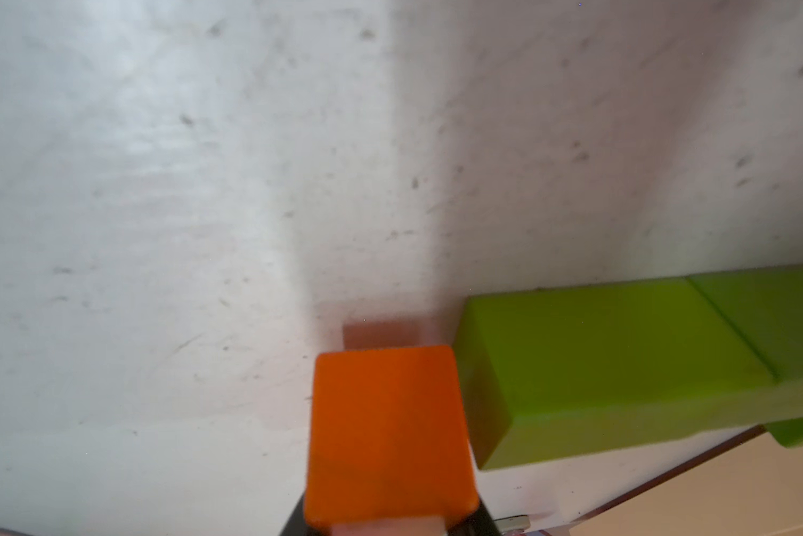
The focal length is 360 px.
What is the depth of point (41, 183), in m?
0.054
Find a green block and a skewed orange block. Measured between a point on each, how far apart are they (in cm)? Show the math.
Green block: at (593, 369), depth: about 7.5 cm
Skewed orange block: at (390, 473), depth: about 6.8 cm
Gap in the image plane: about 4.5 cm
Depth gap = 7.5 - 6.8 = 0.7 cm
Straight-line distance = sqrt(gap in the image plane^2 + depth gap^2) = sqrt(4.5^2 + 0.7^2) = 4.6 cm
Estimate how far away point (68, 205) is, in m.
0.057
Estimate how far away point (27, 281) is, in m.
0.066
